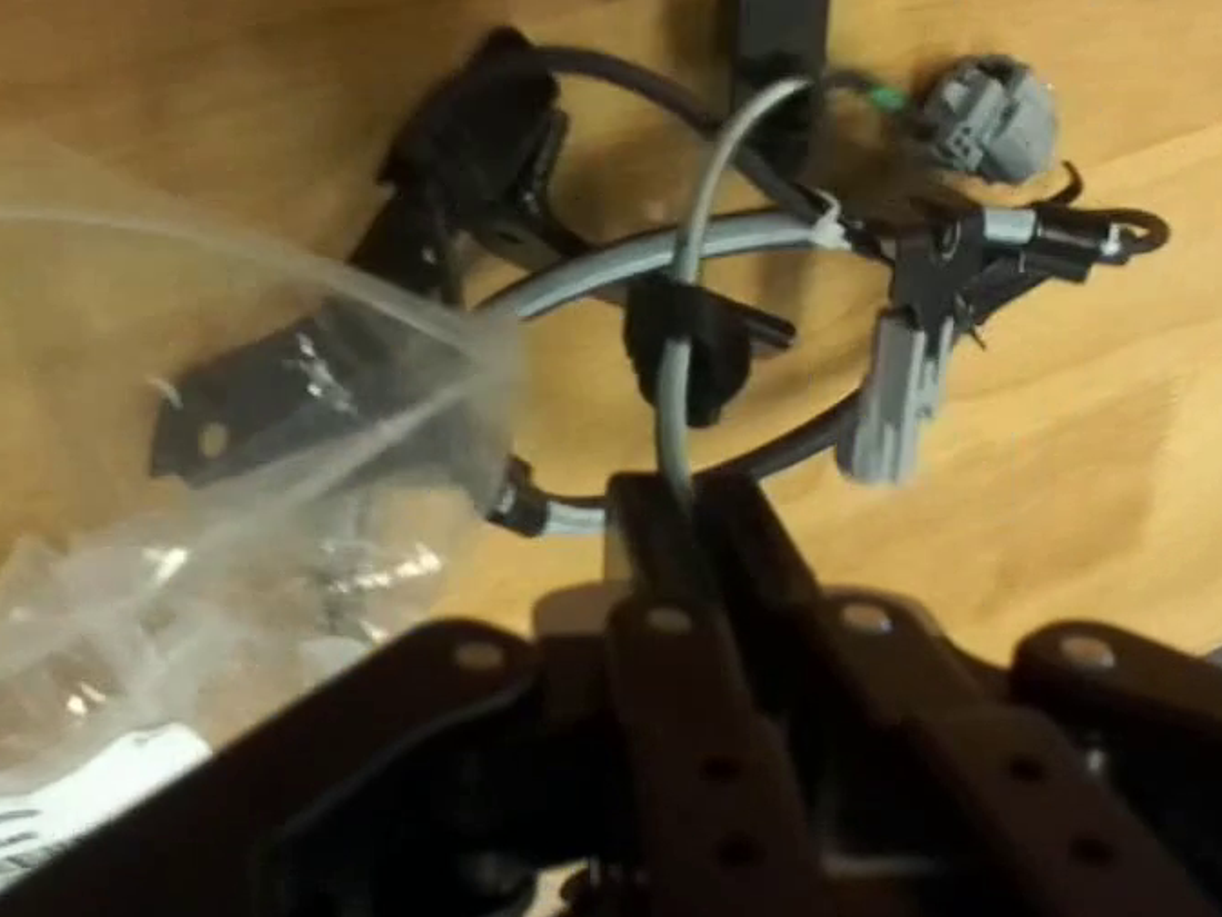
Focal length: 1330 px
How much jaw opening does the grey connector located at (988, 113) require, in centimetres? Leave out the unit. 3.3
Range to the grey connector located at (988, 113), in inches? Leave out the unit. 11.9
